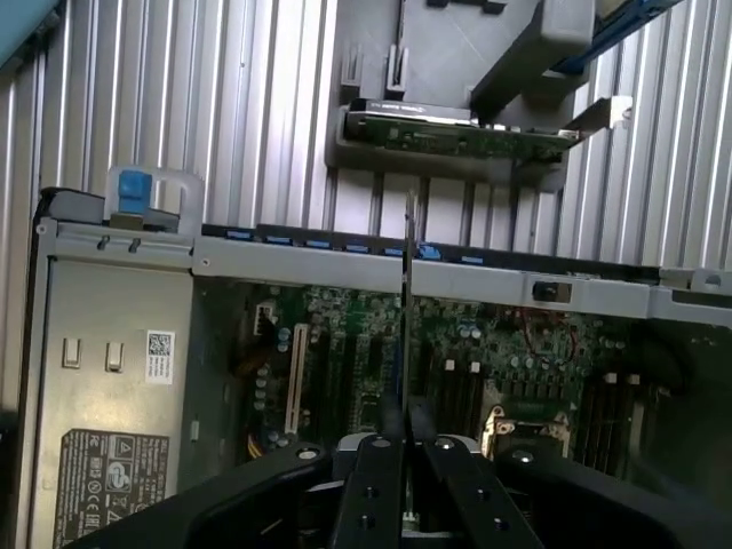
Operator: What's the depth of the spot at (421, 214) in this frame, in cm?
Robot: Approx. 38.5 cm.
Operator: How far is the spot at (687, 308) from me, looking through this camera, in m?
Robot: Approx. 0.241 m.
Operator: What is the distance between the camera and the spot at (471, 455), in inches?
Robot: Approx. 4.1 in.
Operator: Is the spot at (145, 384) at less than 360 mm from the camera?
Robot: Yep.
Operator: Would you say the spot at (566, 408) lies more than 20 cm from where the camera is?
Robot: Yep.
